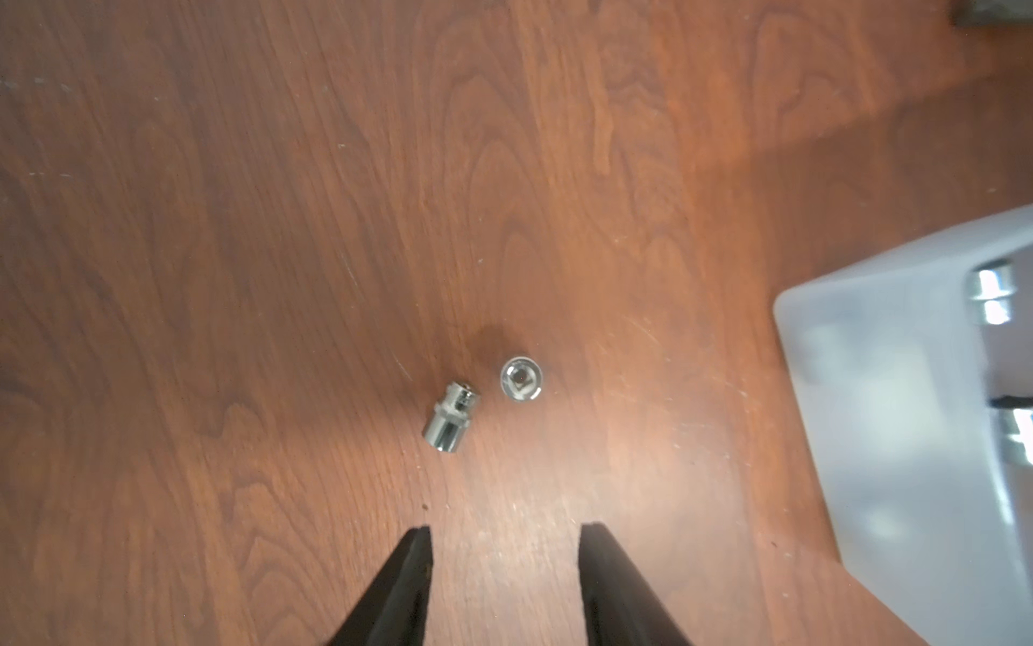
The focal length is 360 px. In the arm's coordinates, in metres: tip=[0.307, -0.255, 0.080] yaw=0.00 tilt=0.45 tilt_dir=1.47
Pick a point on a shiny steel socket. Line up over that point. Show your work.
Shiny steel socket: pixel (446, 427)
Spot straight below the gripper: (502, 447)
Offset right in the picture ≈ -0.023 m
Offset up in the picture ≈ 0.013 m
Picture right, in the arm's axes = (cos(yaw), sin(yaw)) = (cos(0.00), sin(0.00)) = (1.000, 0.000)
Picture up, in the arm's axes = (-sin(yaw), cos(yaw)) = (0.000, 1.000)
Move = offset right × picture right + offset up × picture up = -0.023 × (1.000, 0.000) + 0.013 × (0.000, 1.000) = (-0.023, 0.013) m
New position = tip + move = (0.307, -0.255) + (-0.023, 0.013) = (0.284, -0.242) m
Distance to move = √((-0.023)² + 0.013²) = 0.026 m
Lined up to begin with (within 0.02 m)? 0.026 ≥ 0.02, so no
